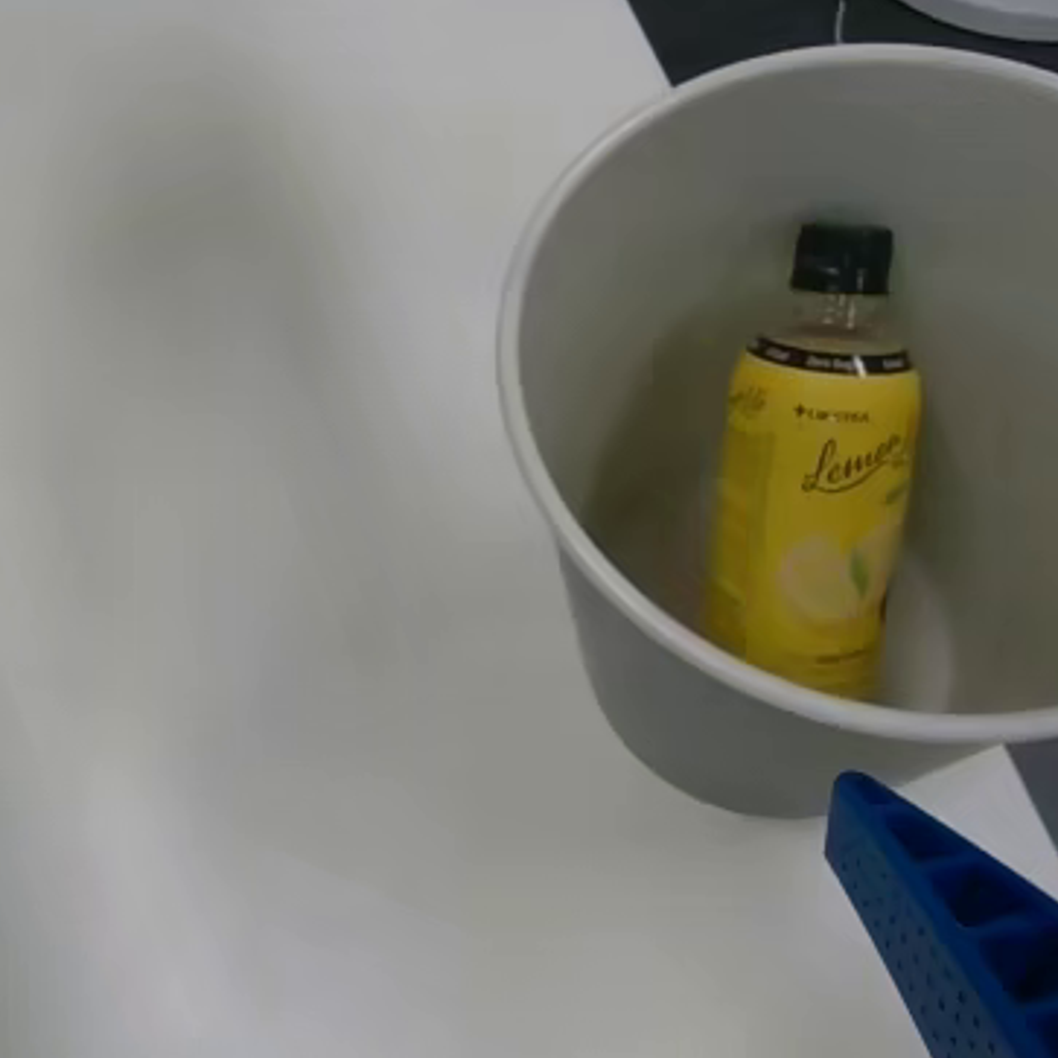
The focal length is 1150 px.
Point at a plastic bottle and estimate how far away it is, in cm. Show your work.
Pixel: (817, 494)
Endpoints: (723, 441), (914, 470)
Size in pixels = sqrt((914 - 723)**2 + (470 - 441)**2) = 193 px
Physical size ~ 6.3 cm
Distance = focal length * physical size / size in pixels = 1150 * 6.3 / 193 = 37.5 cm
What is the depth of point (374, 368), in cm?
58.6
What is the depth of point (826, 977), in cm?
43.6
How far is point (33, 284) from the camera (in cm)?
63.8
